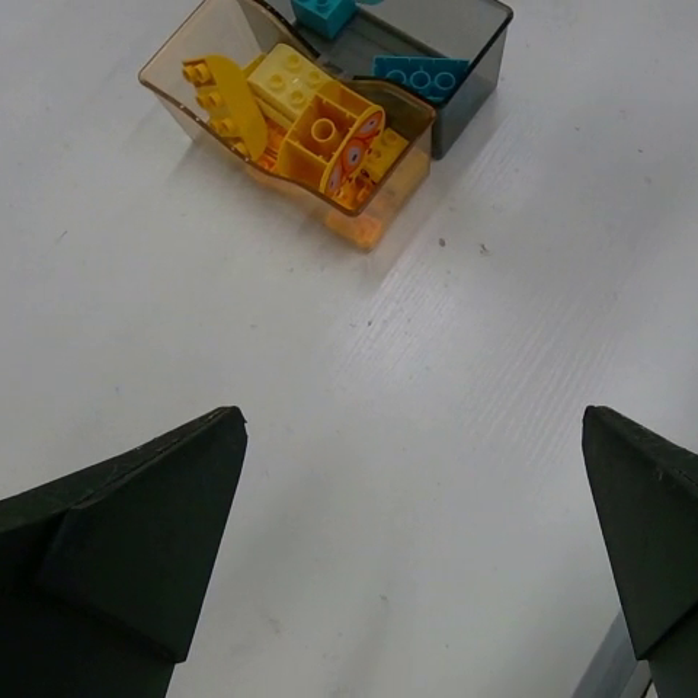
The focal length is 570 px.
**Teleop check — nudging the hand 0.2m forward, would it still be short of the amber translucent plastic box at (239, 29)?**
yes

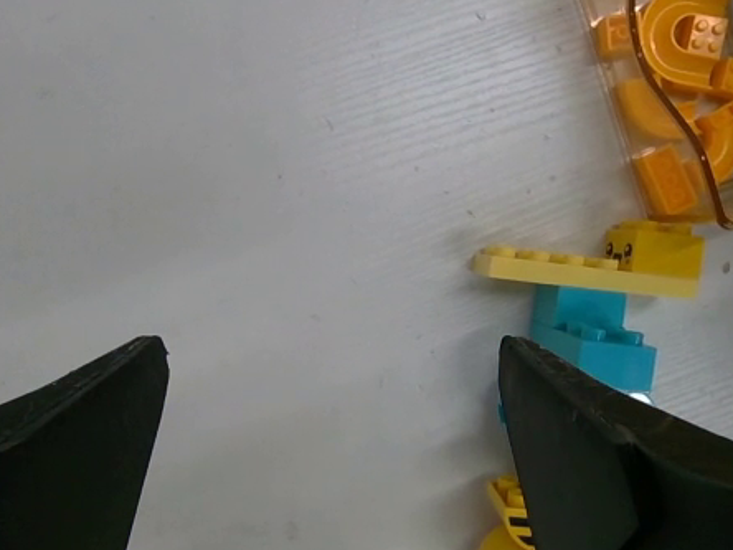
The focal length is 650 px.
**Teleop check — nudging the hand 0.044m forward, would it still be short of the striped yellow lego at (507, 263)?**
yes

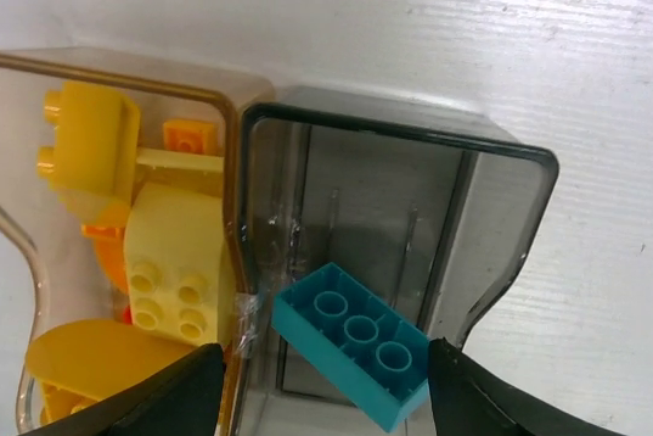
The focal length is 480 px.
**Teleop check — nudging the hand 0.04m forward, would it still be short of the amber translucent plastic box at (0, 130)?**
yes

